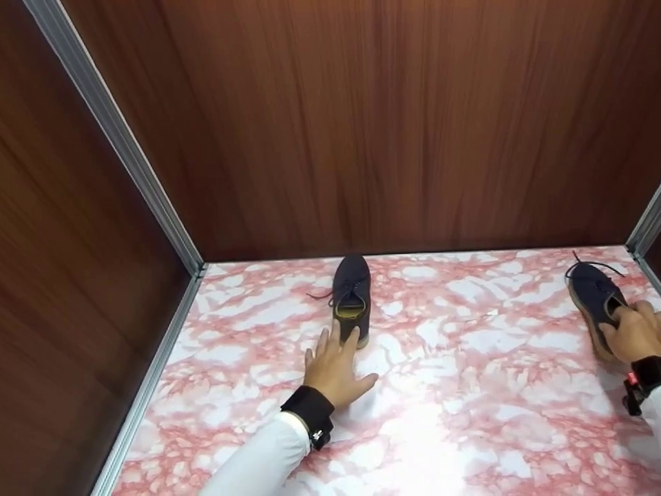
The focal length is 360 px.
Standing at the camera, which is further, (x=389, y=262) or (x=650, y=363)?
(x=389, y=262)

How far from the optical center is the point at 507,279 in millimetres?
850

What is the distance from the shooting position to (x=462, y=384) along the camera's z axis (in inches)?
26.99

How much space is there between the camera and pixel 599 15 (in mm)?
577

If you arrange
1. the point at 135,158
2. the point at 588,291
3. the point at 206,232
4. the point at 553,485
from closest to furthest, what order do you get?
the point at 553,485 < the point at 588,291 < the point at 135,158 < the point at 206,232

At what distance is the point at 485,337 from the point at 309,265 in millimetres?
474

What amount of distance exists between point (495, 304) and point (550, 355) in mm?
155

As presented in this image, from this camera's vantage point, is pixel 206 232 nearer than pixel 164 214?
No

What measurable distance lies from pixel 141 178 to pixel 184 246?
0.22m

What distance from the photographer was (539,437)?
23.42 inches

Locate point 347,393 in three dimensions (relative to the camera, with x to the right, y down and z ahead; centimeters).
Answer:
(2.9, 24.0, 59.8)

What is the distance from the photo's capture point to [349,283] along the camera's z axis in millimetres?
817

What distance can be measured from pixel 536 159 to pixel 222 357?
32.22 inches

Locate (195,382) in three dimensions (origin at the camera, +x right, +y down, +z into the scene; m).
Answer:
(-0.278, 0.278, 0.776)

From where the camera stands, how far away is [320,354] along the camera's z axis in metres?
0.66

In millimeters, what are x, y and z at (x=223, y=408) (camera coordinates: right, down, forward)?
(-207, 313, 725)

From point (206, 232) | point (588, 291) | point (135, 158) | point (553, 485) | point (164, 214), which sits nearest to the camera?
point (553, 485)

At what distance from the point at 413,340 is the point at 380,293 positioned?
0.15 metres

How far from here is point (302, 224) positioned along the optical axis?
961 millimetres

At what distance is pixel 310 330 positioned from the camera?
831 mm

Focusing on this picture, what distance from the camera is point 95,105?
73.5 centimetres

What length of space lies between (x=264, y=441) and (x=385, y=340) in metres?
0.35

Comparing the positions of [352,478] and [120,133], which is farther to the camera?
[120,133]
